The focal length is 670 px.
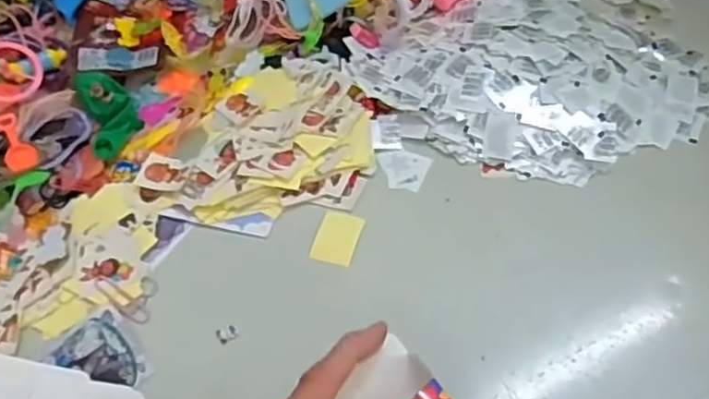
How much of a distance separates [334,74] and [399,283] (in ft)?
0.59

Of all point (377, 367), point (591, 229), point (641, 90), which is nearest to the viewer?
point (377, 367)

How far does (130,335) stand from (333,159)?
0.18 m

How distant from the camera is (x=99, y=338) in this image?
0.46m

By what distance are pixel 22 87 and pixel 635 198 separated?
49.9 centimetres

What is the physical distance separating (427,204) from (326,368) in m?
0.20

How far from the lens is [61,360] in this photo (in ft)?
1.51

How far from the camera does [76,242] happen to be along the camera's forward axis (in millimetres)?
497

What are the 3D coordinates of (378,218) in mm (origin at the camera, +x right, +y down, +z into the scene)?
(18, 14, 492)

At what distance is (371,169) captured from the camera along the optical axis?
51.2 cm

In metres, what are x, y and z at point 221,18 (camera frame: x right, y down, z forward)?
(-0.117, -0.160, 0.593)

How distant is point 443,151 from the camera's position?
513 mm

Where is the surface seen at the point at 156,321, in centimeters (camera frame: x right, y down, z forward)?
(-13.3, 8.2, 46.9)

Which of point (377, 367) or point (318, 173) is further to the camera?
point (318, 173)

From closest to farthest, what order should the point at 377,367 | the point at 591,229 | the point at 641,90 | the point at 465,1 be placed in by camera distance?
the point at 377,367 < the point at 591,229 < the point at 641,90 < the point at 465,1

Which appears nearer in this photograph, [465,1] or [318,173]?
[318,173]

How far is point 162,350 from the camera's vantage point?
457 millimetres

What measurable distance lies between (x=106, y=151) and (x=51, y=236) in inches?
2.98

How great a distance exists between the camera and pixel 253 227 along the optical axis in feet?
1.63

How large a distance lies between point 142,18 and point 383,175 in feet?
0.85

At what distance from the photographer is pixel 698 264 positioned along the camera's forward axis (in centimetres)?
44.7

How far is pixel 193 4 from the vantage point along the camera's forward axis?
1.970 ft

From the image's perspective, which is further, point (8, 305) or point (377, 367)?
point (8, 305)
